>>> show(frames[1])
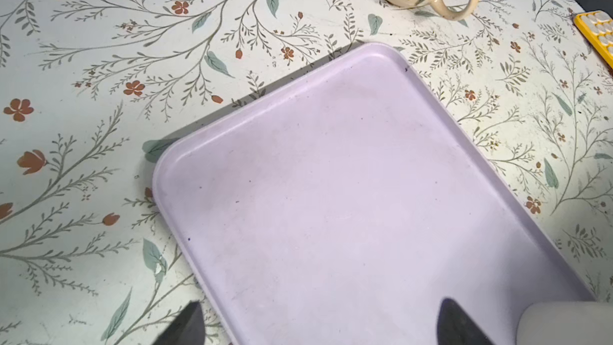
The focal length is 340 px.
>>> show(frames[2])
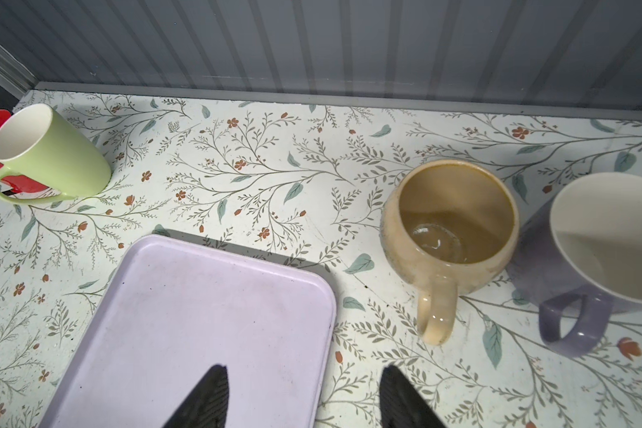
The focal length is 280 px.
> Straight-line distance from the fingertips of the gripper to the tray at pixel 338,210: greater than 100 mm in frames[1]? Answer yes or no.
Yes.
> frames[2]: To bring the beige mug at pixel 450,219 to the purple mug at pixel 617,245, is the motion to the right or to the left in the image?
Right.
